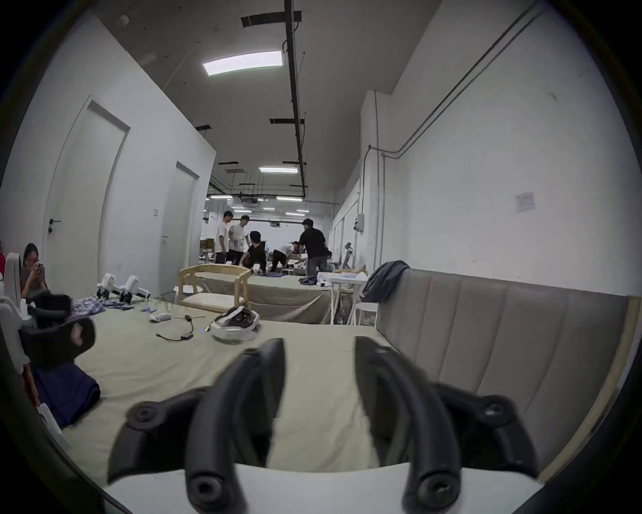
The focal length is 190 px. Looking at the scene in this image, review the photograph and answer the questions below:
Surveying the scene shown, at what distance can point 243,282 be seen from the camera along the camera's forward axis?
143.7cm

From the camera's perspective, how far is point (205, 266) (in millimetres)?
1582

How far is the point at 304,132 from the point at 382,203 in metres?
4.117

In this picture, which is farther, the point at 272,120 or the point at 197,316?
the point at 272,120

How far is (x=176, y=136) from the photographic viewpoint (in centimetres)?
212.4

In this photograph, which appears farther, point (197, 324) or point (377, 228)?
point (377, 228)

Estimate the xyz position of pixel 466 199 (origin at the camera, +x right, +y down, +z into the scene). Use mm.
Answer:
(1720, -688, 1747)

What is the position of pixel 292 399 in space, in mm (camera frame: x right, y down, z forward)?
(-81, 394, 432)

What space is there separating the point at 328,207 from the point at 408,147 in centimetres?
469.7

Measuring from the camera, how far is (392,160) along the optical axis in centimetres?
376.0

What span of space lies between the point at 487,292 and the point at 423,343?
32.3 centimetres

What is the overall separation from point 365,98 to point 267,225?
560.6cm

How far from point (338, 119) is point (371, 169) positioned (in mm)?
2760

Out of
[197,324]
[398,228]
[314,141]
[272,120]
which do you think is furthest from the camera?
[314,141]

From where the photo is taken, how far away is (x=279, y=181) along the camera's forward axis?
7.818m

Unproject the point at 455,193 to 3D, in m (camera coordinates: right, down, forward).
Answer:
(1.724, -0.819, 1.950)

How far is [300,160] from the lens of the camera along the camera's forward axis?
212.98 inches

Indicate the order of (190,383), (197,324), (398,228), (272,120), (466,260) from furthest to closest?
1. (272,120)
2. (398,228)
3. (466,260)
4. (197,324)
5. (190,383)

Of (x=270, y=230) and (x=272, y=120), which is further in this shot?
(x=270, y=230)

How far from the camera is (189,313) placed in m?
0.943

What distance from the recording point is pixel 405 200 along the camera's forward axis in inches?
136.28

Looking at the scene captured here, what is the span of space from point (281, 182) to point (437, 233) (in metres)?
7.083

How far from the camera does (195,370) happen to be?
0.457 m
